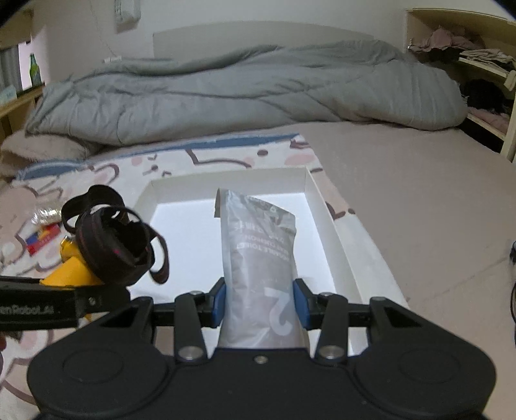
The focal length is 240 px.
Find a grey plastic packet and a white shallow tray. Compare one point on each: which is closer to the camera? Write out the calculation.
Grey plastic packet: pixel (258, 231), depth ~ 14.0 cm
White shallow tray: pixel (178, 206), depth ~ 39.0 cm
Comparison: 14.0 < 39.0
Closer: grey plastic packet
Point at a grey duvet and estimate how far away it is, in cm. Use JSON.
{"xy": [128, 102], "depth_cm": 64.4}
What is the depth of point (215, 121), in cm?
65.2
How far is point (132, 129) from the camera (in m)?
0.63
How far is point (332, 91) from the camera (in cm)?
67.1
